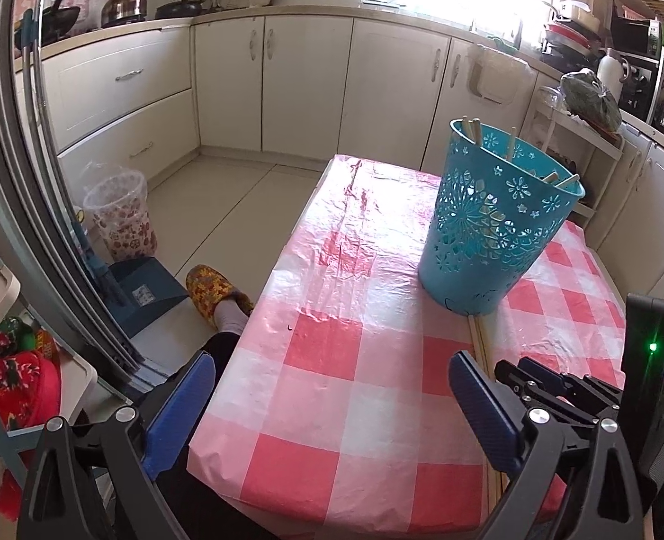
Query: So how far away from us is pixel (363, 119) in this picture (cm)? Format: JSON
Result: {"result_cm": 109.1}
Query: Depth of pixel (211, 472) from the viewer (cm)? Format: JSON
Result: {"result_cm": 14.2}
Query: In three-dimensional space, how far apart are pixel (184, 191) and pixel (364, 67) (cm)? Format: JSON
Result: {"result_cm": 92.4}
